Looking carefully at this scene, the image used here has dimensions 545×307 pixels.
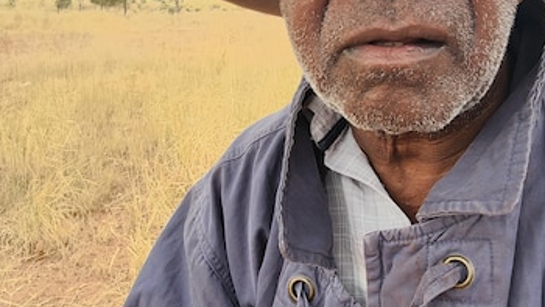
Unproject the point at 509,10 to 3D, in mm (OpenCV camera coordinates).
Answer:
(502, -303, 1279)

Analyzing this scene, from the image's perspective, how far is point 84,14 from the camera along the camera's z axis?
28.5 metres

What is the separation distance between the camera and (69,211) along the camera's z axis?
5.12 metres

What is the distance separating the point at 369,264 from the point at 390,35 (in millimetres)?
448

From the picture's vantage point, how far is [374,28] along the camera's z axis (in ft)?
4.03

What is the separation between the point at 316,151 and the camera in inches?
59.9

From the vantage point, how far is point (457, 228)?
1110 millimetres

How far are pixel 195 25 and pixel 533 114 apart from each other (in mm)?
22953

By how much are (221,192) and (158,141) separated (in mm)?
5368

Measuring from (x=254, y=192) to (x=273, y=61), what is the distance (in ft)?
30.6

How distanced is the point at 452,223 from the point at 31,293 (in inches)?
135

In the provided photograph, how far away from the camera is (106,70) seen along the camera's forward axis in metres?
12.0

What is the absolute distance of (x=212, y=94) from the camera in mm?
7906

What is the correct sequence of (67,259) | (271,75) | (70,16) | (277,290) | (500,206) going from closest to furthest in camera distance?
(500,206) → (277,290) → (67,259) → (271,75) → (70,16)

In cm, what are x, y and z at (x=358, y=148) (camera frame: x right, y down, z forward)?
(21, -1, 148)

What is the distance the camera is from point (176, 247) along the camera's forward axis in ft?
5.38

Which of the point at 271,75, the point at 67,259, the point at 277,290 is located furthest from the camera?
the point at 271,75

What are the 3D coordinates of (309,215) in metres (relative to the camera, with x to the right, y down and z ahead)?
(0.08, 0.13, 1.38)

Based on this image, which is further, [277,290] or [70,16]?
[70,16]

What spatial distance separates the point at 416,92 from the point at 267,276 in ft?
1.71

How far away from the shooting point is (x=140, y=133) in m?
7.09

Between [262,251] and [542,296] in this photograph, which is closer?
[542,296]

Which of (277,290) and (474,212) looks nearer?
(474,212)
